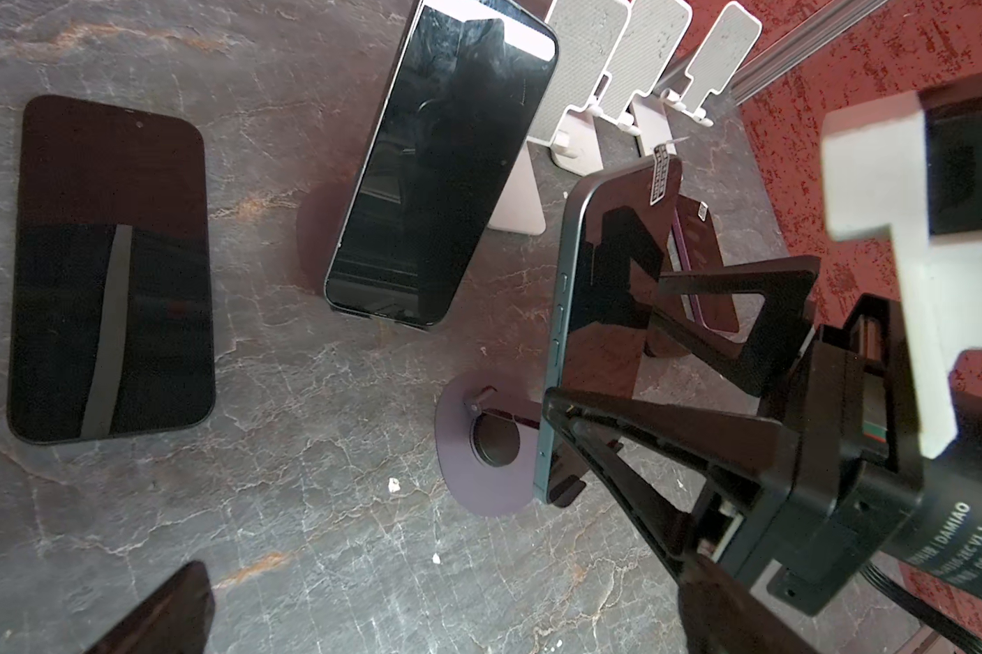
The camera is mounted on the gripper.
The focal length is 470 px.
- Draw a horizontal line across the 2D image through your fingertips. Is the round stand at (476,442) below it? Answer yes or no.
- No.
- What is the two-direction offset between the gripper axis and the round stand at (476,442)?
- Right: 2.1 centimetres / down: 10.5 centimetres.
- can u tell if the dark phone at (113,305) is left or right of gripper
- Left.
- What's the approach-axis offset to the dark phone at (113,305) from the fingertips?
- 12.6 centimetres.
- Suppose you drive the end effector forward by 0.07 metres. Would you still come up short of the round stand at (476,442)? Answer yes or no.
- Yes.
